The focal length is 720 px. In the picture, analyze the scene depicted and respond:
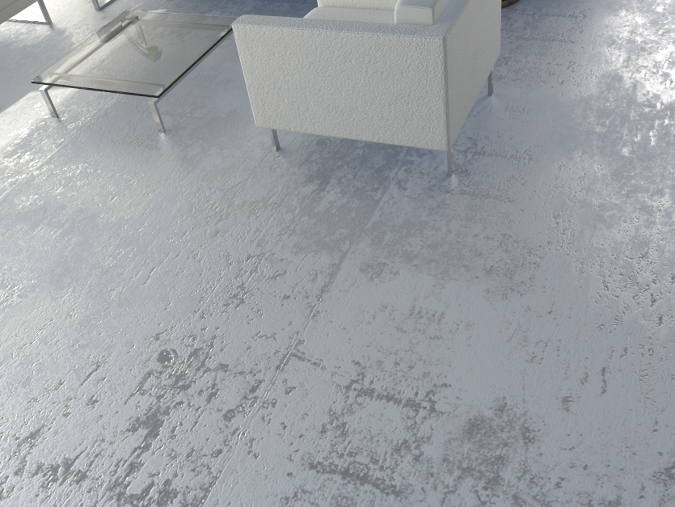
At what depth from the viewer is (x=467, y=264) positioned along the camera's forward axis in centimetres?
236

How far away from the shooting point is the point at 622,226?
239 cm

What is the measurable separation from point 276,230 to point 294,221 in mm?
78

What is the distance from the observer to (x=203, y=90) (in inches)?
137

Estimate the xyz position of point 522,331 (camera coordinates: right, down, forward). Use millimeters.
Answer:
(548, 232, 2115)

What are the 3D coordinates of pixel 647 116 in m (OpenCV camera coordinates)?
(1.23, -0.54, 2.84)

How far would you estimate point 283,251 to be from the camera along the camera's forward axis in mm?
2524

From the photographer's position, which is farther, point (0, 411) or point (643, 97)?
point (643, 97)

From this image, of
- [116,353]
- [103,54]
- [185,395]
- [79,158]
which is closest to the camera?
[185,395]

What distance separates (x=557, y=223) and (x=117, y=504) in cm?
163

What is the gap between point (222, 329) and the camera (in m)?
2.28

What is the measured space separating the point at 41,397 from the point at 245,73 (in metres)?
1.35

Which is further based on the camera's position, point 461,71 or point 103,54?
point 103,54

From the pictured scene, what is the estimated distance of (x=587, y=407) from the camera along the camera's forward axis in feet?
6.22

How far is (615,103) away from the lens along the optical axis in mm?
2937

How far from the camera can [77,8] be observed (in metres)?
4.50

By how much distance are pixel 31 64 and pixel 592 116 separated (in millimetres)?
2962

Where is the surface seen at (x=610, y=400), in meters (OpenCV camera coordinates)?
(0.73, 0.39, 1.90)

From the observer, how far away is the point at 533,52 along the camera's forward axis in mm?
3336

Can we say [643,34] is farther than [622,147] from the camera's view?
Yes

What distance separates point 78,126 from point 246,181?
41.1 inches

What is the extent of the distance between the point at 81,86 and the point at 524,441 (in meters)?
2.50

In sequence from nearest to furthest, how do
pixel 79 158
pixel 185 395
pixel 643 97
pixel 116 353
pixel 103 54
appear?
1. pixel 185 395
2. pixel 116 353
3. pixel 643 97
4. pixel 79 158
5. pixel 103 54
